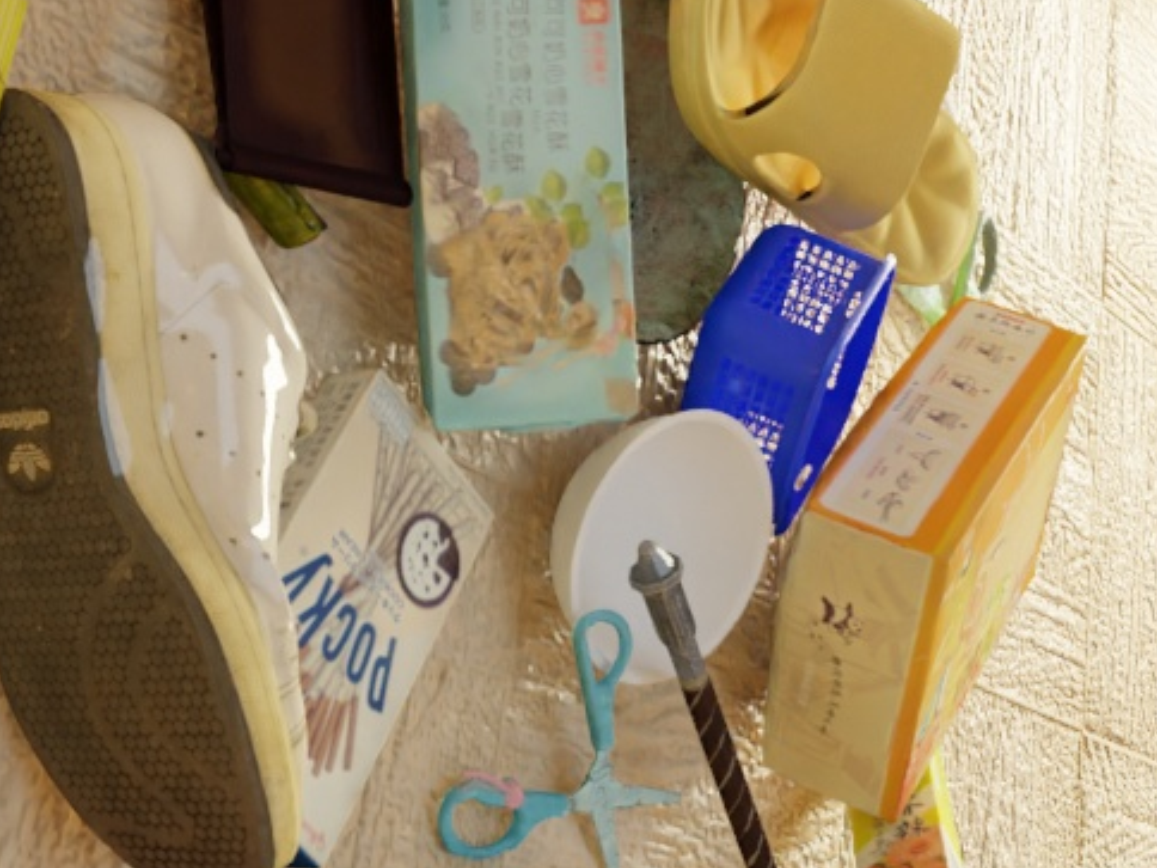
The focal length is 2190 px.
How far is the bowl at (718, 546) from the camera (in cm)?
86.5
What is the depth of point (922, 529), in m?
0.93
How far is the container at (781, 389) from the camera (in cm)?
91.6
